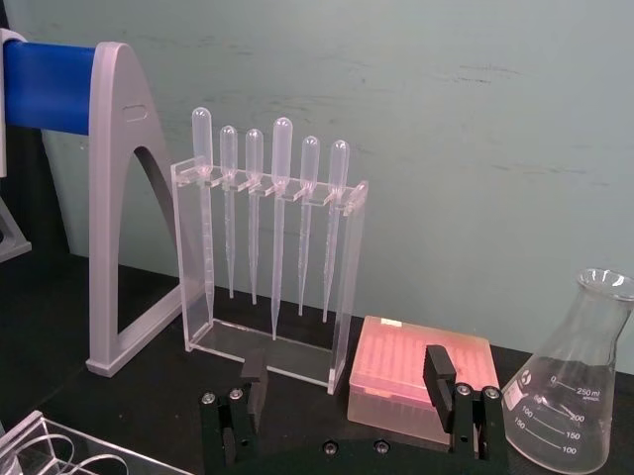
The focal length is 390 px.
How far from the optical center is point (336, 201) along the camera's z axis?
29.3 centimetres

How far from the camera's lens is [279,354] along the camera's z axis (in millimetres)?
390

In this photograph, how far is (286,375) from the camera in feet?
1.219

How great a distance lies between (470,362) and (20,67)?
1.480 ft

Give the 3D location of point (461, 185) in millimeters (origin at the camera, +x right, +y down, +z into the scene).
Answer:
(244, -89, 656)

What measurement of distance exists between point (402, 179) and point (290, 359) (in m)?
0.406

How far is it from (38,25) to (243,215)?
20.88 inches

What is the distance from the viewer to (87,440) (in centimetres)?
29.0

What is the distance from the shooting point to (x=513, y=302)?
72.4 cm

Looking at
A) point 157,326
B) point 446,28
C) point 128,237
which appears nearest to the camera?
point 157,326

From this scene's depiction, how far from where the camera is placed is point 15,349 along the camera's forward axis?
1.259ft

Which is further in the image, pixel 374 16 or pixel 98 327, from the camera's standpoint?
pixel 374 16

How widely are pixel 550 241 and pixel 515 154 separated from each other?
6.56 inches

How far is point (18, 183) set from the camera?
2.604 feet

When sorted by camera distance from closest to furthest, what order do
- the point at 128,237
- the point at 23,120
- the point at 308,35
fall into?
the point at 23,120 < the point at 308,35 < the point at 128,237

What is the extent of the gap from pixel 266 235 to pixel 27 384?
1.618ft

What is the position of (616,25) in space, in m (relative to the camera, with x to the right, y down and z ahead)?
(0.403, -0.287, 0.521)

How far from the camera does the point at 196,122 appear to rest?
0.306 m

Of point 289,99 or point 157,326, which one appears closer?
point 157,326

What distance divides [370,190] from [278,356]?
1.305ft

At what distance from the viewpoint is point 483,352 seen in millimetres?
339

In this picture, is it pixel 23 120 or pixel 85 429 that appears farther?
pixel 23 120

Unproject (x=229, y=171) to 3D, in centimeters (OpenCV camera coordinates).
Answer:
(-7.1, -5.5, 32.0)
